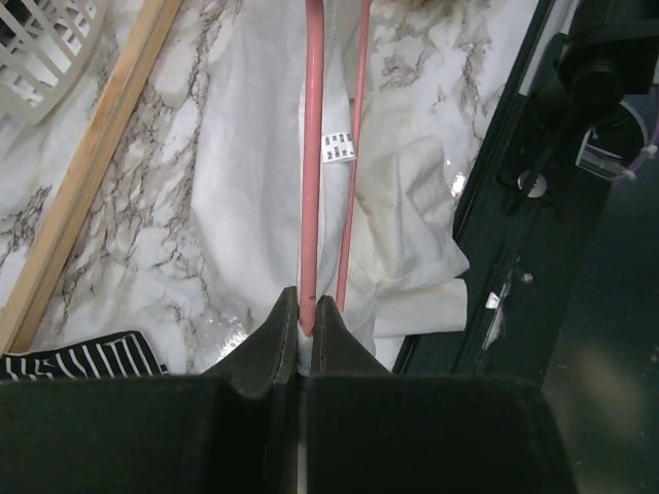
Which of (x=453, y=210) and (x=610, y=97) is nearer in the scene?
(x=610, y=97)

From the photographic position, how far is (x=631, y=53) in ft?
0.975

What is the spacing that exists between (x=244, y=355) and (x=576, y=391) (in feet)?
1.306

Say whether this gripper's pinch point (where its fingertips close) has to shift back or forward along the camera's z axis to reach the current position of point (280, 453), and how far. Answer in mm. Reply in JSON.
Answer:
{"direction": "back", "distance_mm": 86}

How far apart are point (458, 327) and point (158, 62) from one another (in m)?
0.411

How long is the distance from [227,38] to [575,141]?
1.283 feet

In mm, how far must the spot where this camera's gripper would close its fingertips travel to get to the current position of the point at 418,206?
245

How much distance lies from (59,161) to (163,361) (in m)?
0.228

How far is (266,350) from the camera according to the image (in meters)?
0.091

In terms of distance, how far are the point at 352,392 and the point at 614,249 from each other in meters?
0.473

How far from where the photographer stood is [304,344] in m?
0.098

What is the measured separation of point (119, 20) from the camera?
0.435 m

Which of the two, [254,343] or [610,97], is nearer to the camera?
[254,343]

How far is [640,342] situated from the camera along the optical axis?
1.280ft

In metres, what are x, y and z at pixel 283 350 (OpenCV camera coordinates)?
(-0.011, 0.022, 0.091)

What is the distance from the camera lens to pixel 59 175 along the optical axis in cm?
39.6

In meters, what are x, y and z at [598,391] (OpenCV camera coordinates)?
(0.253, 0.133, 0.379)

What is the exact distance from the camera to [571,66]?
1.073 feet

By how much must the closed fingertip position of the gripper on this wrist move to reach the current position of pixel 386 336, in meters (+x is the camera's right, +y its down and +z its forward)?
(0.058, 0.060, 0.231)

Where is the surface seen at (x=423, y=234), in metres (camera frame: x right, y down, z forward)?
(0.081, -0.016, 0.358)

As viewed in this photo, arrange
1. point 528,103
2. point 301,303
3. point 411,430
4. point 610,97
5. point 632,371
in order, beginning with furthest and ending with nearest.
point 528,103
point 632,371
point 610,97
point 301,303
point 411,430

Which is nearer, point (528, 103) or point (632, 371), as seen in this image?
point (632, 371)

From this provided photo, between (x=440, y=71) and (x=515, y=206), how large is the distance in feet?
0.557

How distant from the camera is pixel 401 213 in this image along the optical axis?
13.28 inches

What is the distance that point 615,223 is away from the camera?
0.414 metres

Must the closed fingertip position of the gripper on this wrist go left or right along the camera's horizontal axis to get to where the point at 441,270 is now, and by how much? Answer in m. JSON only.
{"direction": "right", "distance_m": 0.105}

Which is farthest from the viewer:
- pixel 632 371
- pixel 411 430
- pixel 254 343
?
pixel 632 371
